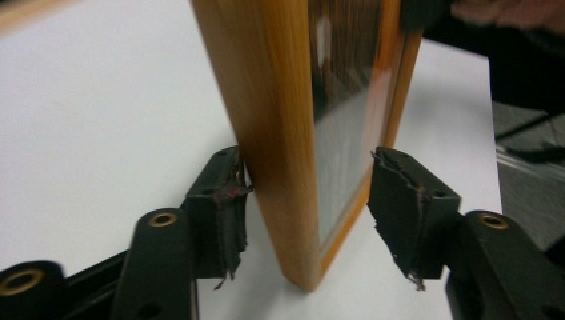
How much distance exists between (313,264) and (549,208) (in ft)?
4.121

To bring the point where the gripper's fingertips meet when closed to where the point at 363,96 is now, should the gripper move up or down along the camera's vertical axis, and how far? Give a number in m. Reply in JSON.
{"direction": "up", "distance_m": 0.032}

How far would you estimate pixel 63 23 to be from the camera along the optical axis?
0.331m

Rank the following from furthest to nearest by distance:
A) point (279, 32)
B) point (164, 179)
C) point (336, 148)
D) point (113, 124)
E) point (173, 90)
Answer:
point (173, 90)
point (113, 124)
point (164, 179)
point (336, 148)
point (279, 32)

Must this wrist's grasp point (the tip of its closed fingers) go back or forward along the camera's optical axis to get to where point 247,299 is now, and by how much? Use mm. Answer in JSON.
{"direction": "forward", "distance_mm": 55}

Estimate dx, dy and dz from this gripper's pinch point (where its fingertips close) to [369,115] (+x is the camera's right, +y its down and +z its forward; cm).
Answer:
(3.1, -2.9, 2.3)

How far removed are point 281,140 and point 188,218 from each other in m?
0.030

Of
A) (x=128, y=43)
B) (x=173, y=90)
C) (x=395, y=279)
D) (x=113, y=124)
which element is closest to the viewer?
(x=395, y=279)

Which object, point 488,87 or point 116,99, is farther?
point 488,87

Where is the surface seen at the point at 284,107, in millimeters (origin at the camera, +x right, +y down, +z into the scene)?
(0, -12, 67)

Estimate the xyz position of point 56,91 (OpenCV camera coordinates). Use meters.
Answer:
(-0.206, -0.063, 0.261)

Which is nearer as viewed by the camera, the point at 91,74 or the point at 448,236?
the point at 448,236

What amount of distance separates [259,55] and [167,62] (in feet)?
0.920

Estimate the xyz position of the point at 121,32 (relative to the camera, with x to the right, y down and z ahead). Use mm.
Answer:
(-184, -146, 329)

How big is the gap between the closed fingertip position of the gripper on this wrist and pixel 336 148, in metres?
0.020

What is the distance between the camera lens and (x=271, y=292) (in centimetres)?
17.2

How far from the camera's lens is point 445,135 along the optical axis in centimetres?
27.0

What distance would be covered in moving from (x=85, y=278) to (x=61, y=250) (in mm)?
151

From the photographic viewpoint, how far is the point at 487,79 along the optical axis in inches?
13.19

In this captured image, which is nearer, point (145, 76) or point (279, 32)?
point (279, 32)

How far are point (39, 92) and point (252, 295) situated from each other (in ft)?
0.855

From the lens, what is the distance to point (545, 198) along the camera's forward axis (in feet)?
3.376

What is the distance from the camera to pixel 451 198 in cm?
7.2

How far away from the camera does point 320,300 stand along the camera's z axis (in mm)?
172

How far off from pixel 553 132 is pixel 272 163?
5.734ft

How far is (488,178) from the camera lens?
24.2 cm

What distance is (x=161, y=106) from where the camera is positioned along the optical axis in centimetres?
26.1
